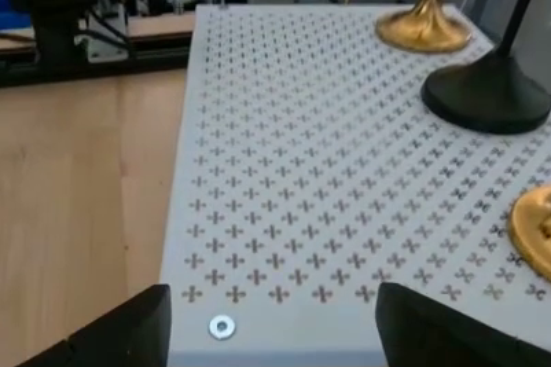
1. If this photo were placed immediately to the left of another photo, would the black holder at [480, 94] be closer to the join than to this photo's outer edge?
Yes.
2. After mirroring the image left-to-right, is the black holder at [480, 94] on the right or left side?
Left.
